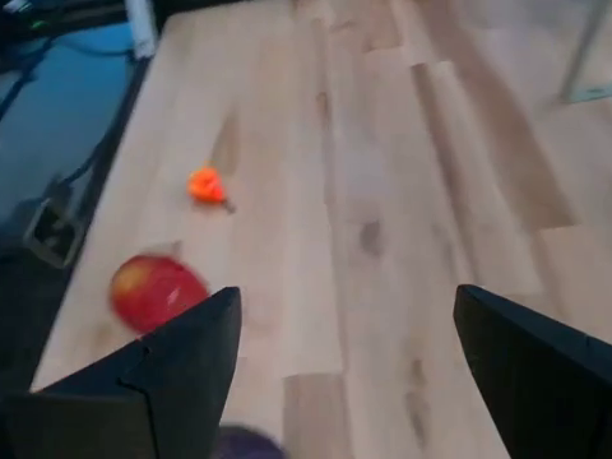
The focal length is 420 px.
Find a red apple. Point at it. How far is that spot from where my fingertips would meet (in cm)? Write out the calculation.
Where the fingertips would meet: pixel (357, 301), depth ≈ 10.9 cm
Red apple: pixel (157, 288), depth ≈ 26.0 cm
Ahead = object depth − fingertip depth = 26.0 − 10.9 = 15.1 cm
Right of the fingertips ≈ -11.1 cm
Down from the fingertips ≈ 1.8 cm
Distance = √(ahead² + right² + down²) = √(15.1² + (-11.1)² + 1.8²) = 18.8 cm
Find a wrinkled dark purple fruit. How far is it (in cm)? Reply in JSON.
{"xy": [233, 435], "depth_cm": 25.5}
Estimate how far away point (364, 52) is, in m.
0.478
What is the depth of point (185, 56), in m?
0.535
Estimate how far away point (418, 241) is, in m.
0.316
